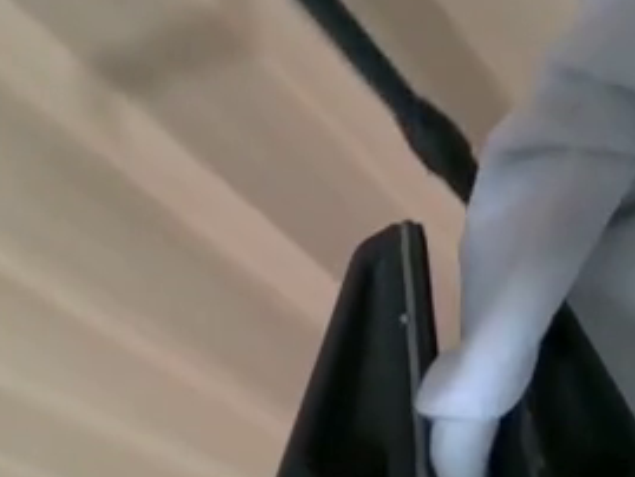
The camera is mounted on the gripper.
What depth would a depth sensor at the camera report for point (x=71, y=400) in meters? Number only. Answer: 1.022
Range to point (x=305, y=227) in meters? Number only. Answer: 0.870
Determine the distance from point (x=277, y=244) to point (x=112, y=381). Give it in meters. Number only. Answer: 0.313
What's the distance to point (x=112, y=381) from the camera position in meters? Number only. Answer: 1.011
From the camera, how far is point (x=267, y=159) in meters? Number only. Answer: 0.818
